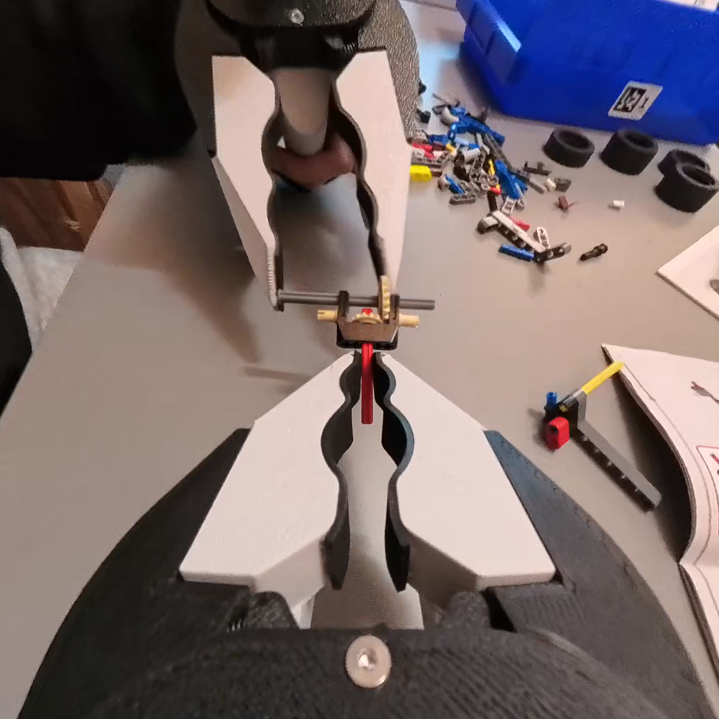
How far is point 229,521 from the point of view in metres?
0.070

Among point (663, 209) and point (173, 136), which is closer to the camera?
point (173, 136)

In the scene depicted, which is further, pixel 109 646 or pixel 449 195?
pixel 449 195

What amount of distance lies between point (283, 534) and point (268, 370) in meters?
0.133

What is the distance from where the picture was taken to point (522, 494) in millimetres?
75

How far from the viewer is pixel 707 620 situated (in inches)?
5.96

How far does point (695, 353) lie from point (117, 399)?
0.338 metres

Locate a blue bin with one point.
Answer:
[606, 43]

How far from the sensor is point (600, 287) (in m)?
0.277

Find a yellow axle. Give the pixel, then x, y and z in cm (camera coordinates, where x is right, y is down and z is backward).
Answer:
(599, 379), at (12.5, 1.2, -20.1)

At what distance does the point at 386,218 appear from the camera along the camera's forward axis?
0.171m

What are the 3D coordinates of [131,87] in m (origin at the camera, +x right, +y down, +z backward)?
(-0.129, -0.151, -0.236)

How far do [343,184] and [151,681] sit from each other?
302 mm

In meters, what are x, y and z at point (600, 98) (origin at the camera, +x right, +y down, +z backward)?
(0.239, -0.256, -0.405)

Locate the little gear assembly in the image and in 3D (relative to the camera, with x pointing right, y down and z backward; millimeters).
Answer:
(366,324), at (2, -12, -150)

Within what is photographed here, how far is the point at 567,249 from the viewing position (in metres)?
0.265

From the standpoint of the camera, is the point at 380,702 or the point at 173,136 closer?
the point at 380,702

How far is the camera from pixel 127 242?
0.749 ft

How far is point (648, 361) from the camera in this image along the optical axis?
0.236 meters

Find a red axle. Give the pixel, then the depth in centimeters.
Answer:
(366, 389), 13.8 centimeters

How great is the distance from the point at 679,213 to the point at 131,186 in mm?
444

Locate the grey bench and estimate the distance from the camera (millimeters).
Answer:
(155, 379), 182 millimeters
